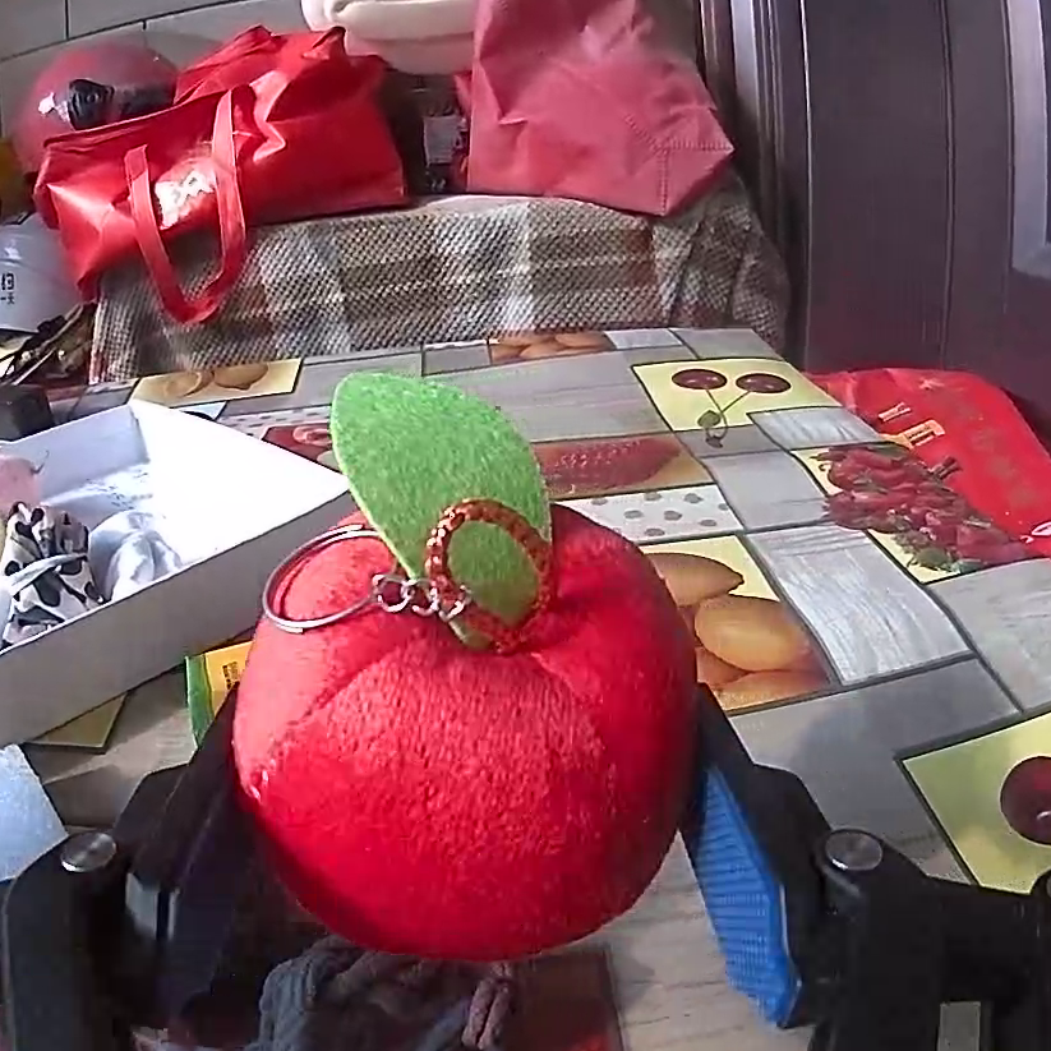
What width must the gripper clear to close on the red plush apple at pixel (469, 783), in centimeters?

Roughly 5.8 cm.

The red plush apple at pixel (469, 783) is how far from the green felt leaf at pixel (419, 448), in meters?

Approximately 0.042 m.

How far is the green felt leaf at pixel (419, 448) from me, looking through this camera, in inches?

It's roughly 4.0 in from the lens.

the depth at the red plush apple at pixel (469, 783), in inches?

Depth: 3.2 in.

